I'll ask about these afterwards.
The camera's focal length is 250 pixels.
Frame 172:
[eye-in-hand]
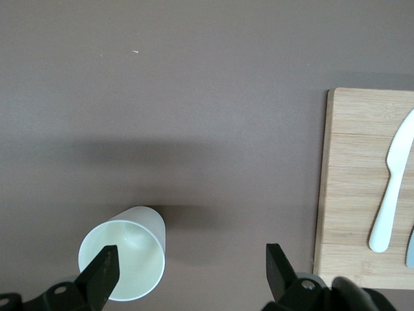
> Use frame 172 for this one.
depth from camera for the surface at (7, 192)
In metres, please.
roughly 0.292 m
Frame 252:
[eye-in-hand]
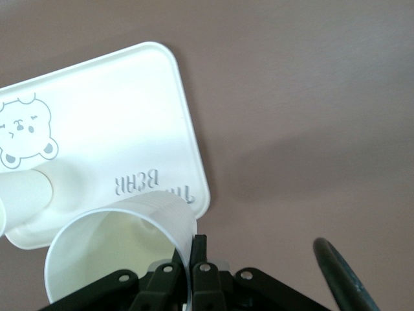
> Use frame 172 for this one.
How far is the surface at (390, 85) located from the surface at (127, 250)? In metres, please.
roughly 0.367 m
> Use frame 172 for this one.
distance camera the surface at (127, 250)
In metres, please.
roughly 0.287 m
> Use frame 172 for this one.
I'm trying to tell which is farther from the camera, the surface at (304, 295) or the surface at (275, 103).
the surface at (275, 103)
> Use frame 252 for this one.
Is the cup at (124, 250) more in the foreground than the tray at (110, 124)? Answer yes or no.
yes
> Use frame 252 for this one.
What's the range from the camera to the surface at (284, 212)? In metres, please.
roughly 0.311 m
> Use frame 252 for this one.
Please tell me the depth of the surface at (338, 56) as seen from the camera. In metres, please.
roughly 0.274 m
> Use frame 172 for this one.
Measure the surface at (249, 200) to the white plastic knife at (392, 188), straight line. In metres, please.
roughly 0.166 m
